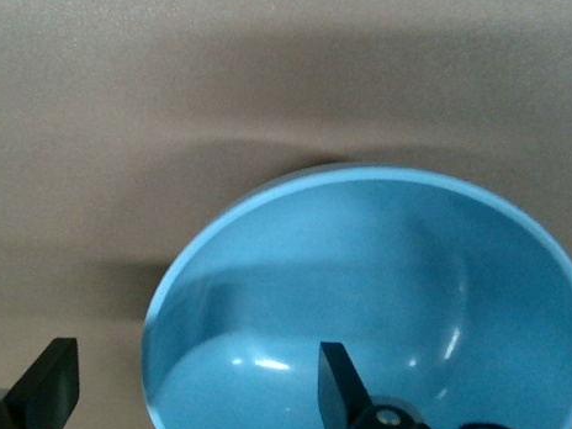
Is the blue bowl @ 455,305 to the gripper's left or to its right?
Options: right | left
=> right
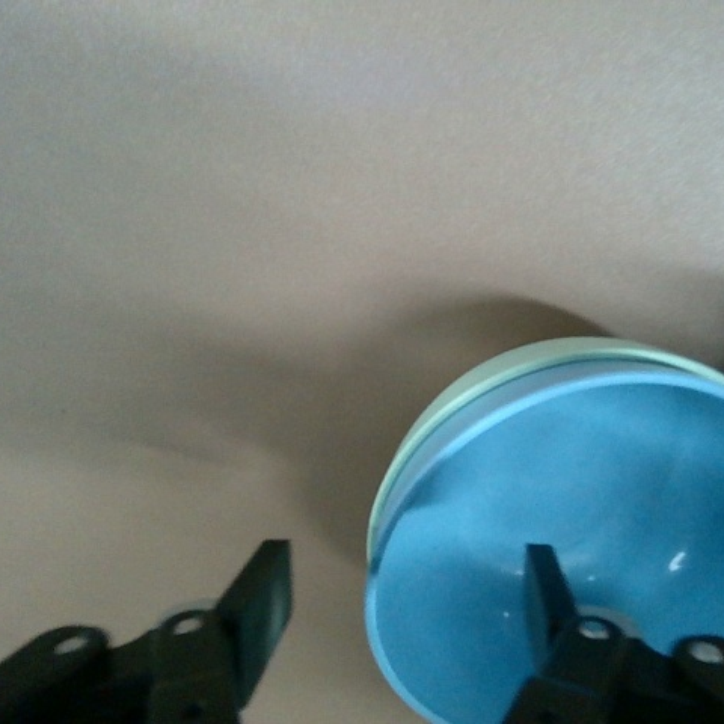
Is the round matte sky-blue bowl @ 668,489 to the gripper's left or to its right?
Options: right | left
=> right
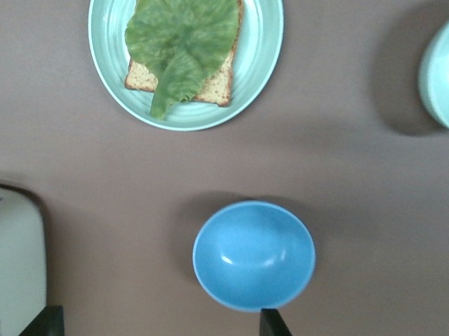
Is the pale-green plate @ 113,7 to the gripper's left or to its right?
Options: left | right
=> left
